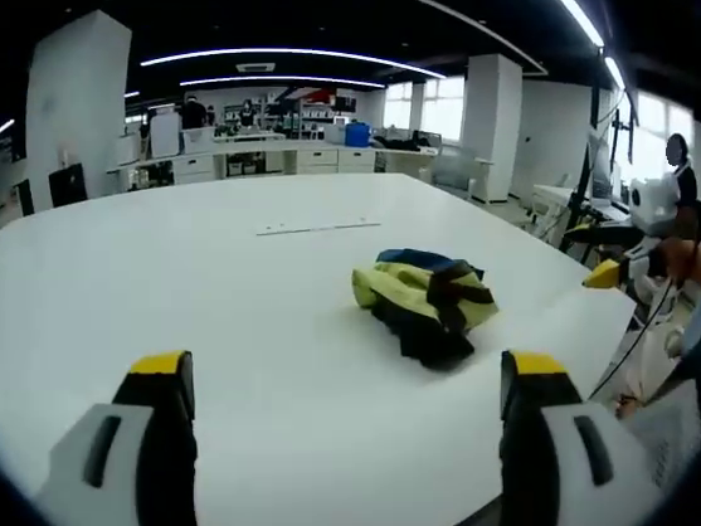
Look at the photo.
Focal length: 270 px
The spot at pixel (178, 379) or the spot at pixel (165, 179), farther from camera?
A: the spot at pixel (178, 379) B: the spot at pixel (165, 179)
B
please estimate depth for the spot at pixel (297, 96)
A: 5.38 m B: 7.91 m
A
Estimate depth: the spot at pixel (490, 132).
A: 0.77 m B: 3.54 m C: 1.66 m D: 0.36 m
B
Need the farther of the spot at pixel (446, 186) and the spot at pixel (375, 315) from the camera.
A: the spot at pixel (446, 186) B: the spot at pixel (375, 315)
A
